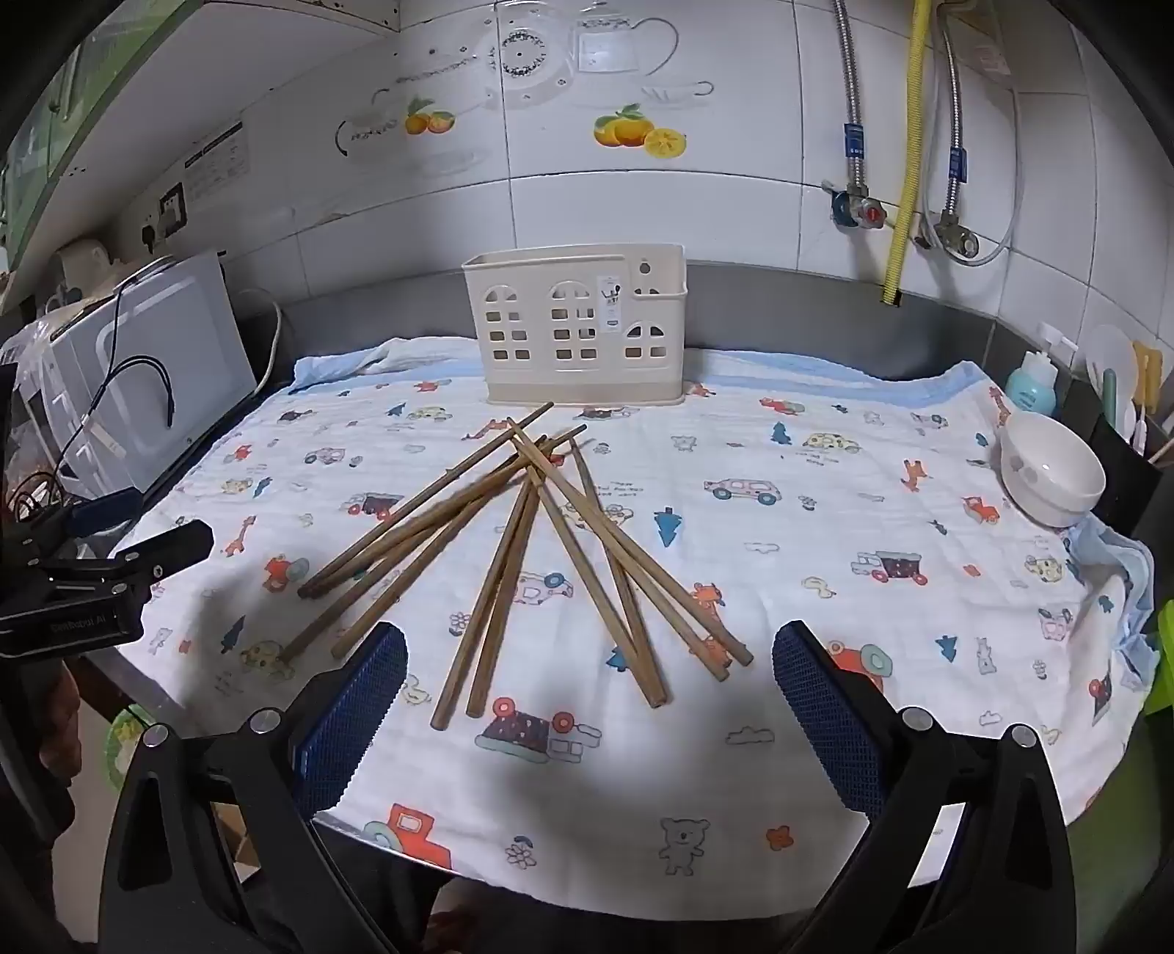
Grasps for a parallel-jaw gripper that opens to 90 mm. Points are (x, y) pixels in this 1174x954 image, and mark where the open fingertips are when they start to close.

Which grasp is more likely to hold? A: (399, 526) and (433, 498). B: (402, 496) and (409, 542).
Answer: B

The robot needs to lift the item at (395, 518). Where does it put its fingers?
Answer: [[388, 506], [413, 535]]

